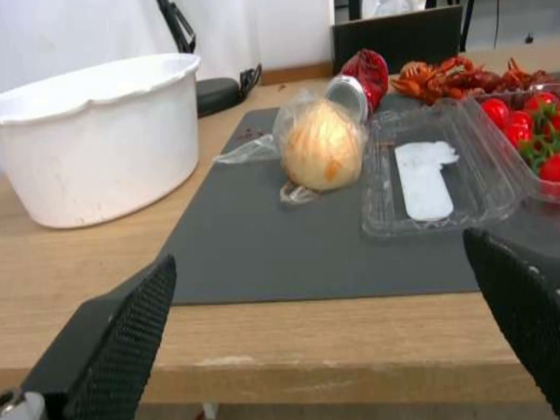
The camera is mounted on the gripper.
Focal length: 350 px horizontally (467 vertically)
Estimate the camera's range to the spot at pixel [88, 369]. 70 millimeters
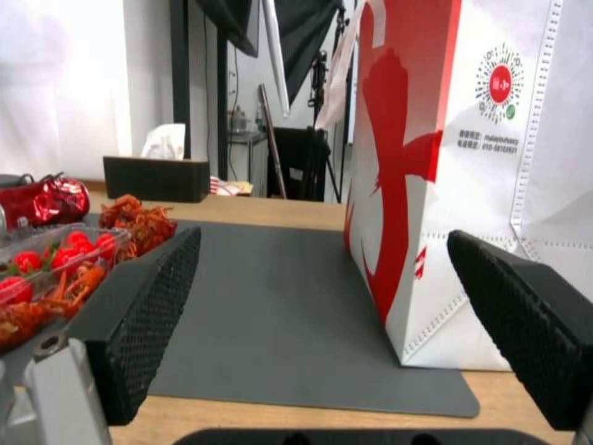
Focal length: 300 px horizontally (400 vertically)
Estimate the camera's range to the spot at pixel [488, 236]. 256 millimeters
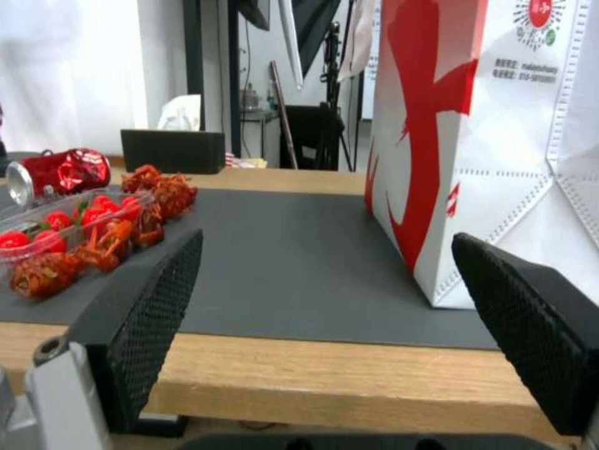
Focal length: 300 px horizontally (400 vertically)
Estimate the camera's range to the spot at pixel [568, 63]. 234 millimeters
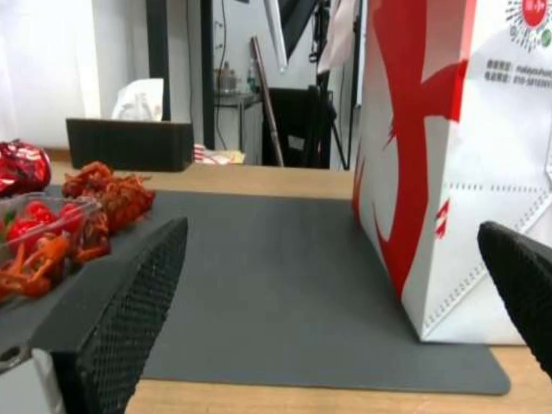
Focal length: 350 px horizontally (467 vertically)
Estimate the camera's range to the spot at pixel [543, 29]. 226 millimeters
